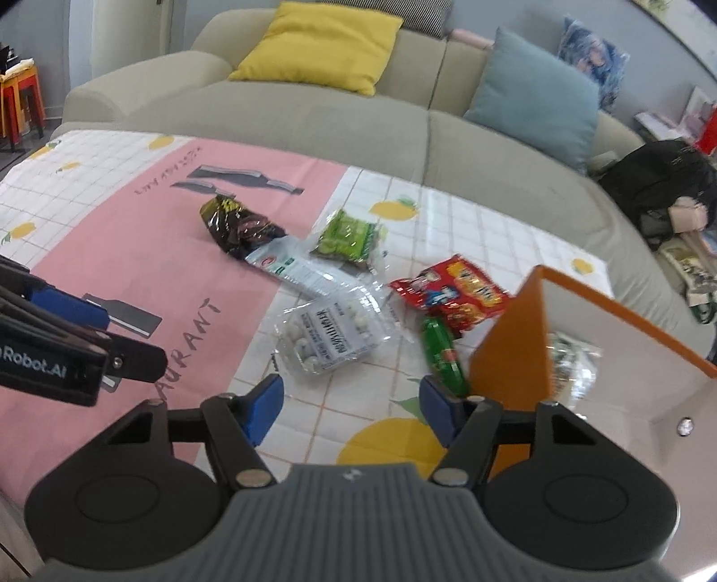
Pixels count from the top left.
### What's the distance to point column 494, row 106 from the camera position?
About 0.836 m from the camera.

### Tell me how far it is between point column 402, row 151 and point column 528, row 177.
0.293 m or so.

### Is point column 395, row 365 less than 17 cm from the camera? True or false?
false

